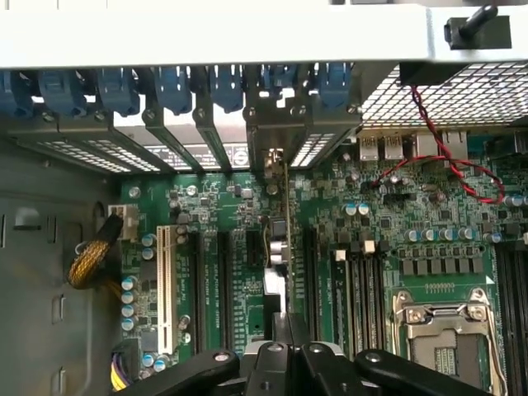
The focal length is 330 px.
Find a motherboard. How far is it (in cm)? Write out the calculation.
Position in the image: (397, 266)
Edges: (122, 250), (521, 269)
Apparent size = sqrt((521 - 122)^2 + (269 - 250)^2) = 399 px
Real size: about 29.2 cm
Depth = focal length * real size / apparent size = 330 * 29.2 / 399 = 24.2 cm
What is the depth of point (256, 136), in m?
0.15
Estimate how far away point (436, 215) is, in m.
0.24
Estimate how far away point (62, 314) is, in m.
0.17
